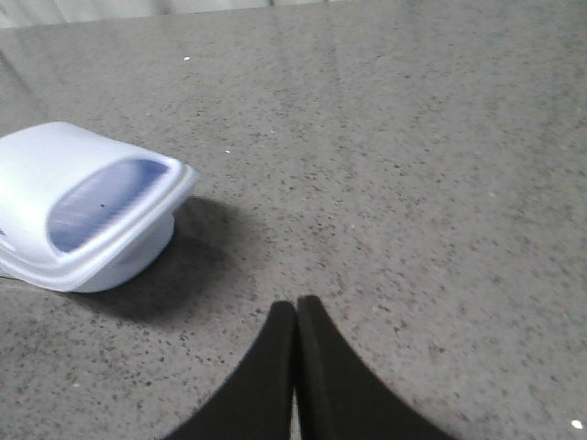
true distance the surface at (105,356) to the surface at (144,159) = 112 millimeters
distance camera to the surface at (51,342) = 268 millimeters
est. distance the surface at (51,342) to the surface at (349,403) = 255 millimeters
